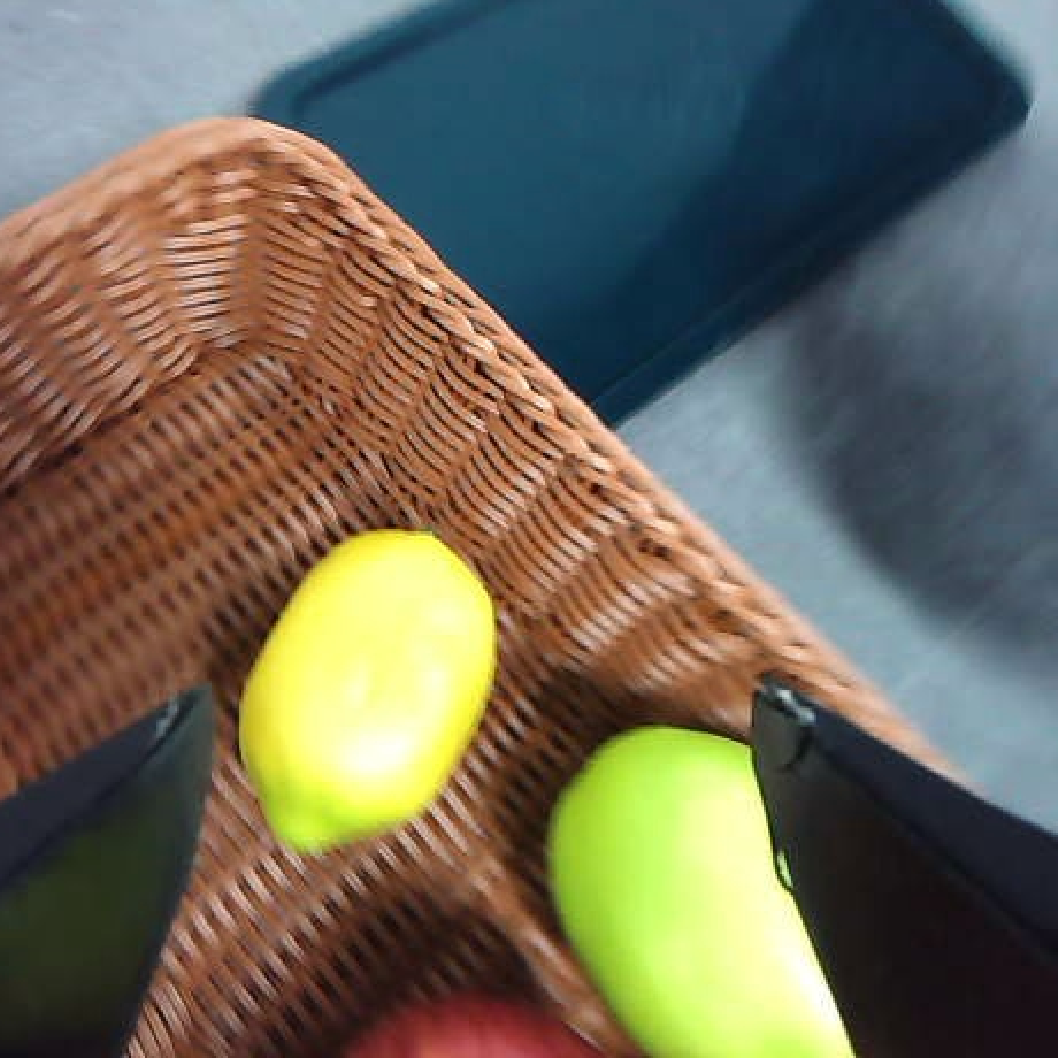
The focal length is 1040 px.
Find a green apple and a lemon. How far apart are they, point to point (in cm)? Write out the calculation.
Green apple: at (677, 898), depth ≈ 21.8 cm
Lemon: at (366, 681), depth ≈ 23.7 cm
Offset in the image plane ≈ 7.9 cm
Depth offset = 23.7 − 21.8 = 1.9 cm
Straight-line distance = √(offset in the image plane² + depth offset²) = √(7.9² + 1.9²) = 8.1 cm
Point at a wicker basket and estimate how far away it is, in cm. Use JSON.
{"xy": [81, 369], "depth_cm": 29.4}
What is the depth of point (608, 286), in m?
0.352
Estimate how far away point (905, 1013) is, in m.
0.097
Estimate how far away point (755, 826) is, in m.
0.222
